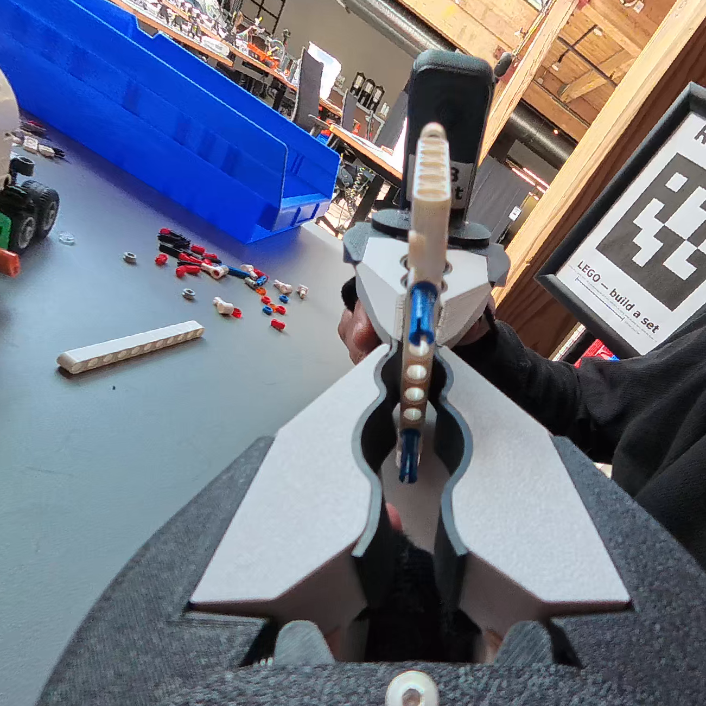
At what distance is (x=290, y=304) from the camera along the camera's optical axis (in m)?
0.406

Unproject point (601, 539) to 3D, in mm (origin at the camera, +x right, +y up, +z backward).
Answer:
(42, -31, -64)

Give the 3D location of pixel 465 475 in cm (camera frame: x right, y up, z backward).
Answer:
(2.3, -2.4, -8.1)

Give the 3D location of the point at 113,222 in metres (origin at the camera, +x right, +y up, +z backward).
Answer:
(-0.172, 0.093, -0.371)

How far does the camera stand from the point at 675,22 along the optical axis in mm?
680

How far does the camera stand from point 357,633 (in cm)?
16.3

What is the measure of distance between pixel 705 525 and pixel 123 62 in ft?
1.862

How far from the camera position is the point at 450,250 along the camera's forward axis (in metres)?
0.234

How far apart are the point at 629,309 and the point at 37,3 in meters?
0.690

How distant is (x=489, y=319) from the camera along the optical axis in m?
0.262

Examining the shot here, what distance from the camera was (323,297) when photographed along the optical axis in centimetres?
46.1

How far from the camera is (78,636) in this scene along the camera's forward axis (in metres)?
0.063

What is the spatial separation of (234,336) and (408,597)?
207mm

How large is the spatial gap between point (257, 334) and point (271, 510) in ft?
0.854

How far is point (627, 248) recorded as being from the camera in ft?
1.937

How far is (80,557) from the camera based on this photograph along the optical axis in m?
0.154
